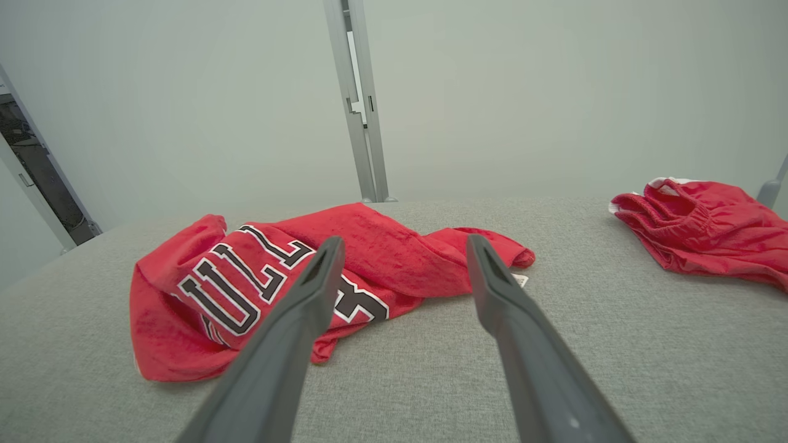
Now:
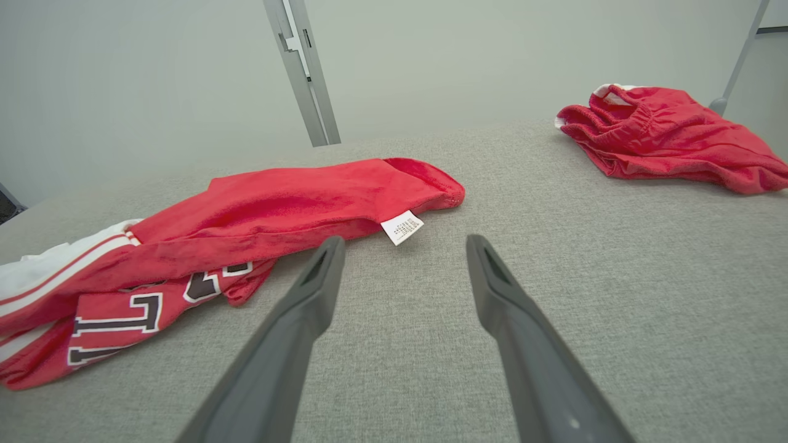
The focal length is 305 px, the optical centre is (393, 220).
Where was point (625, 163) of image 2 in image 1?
[683, 260]
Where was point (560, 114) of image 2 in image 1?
[614, 200]
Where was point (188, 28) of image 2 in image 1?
[267, 87]
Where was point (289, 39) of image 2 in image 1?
[355, 103]
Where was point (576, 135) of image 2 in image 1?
[630, 221]
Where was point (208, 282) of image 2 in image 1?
hidden
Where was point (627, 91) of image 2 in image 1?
[682, 185]
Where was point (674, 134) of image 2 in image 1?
[732, 235]
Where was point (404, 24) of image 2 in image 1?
[458, 96]
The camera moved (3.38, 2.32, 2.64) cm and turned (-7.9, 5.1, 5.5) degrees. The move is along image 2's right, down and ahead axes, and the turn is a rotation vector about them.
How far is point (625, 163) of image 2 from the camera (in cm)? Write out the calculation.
In image 1: (683, 260)
Lens distortion: too large to triangulate
Depth ≈ 26.2 cm
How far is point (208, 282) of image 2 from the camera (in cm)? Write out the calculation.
In image 1: hidden, so can't triangulate
Depth ≈ 20.6 cm
